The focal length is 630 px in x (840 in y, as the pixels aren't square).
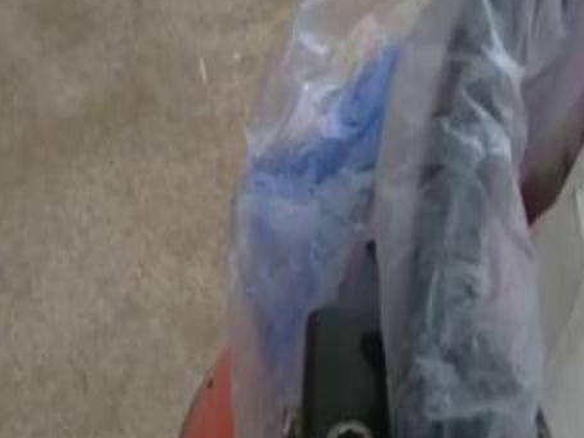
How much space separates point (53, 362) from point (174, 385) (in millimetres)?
95

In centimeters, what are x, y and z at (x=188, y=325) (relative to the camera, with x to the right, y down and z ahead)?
(-8.8, 7.0, 54.8)

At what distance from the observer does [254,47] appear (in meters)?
0.753

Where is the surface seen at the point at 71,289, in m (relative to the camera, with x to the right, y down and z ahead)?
(-0.186, 0.046, 0.545)

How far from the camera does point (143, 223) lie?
593 millimetres

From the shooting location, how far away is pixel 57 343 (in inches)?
20.29

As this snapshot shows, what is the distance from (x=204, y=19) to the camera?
0.765 meters

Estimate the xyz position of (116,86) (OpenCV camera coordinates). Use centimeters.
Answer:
(-18.2, -10.3, 68.4)

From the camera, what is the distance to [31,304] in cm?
53.0

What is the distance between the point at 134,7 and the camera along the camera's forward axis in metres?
0.759

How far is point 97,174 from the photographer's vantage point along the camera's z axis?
24.21 inches

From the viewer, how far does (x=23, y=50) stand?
2.296ft

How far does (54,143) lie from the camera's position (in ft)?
2.076
